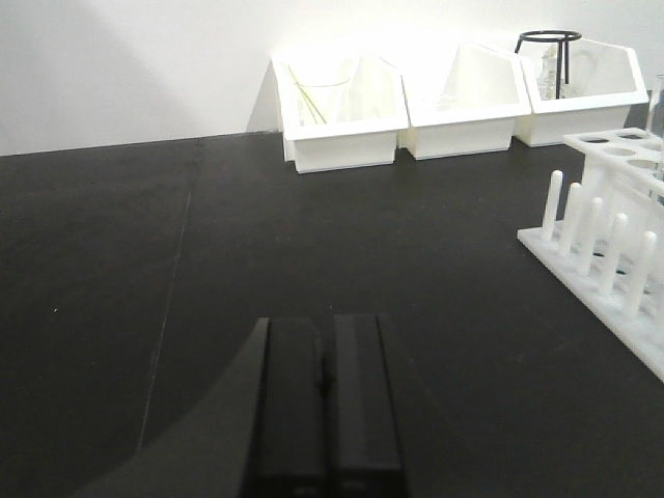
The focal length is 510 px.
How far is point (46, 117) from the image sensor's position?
78.9 cm

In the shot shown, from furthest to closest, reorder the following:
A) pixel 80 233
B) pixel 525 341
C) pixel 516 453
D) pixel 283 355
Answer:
pixel 80 233 → pixel 525 341 → pixel 516 453 → pixel 283 355

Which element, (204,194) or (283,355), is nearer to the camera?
(283,355)

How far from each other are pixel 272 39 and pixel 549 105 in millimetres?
411

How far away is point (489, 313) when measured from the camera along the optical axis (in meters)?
0.391

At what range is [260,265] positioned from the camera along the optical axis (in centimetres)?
47.3

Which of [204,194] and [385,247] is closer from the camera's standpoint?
[385,247]

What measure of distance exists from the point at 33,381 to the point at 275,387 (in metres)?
0.338

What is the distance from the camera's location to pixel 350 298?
0.419 m

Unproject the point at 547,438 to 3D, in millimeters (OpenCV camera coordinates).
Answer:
(130, 122, 291)

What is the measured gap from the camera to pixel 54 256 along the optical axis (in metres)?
0.510

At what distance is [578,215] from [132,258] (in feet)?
1.330

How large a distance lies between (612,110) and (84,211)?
67.6 cm

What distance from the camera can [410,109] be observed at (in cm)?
63.8

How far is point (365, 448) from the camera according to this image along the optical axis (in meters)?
0.073

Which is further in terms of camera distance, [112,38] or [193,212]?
[112,38]

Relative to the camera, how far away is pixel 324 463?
0.074 m

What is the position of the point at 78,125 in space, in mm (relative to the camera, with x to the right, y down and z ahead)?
(-378, -156, 803)

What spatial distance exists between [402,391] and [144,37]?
0.789 meters

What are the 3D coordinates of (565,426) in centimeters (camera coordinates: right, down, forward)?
(14.3, 11.8, 29.7)

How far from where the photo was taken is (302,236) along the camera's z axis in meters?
0.516

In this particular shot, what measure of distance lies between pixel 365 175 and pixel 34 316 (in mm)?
392

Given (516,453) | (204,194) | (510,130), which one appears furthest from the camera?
(510,130)
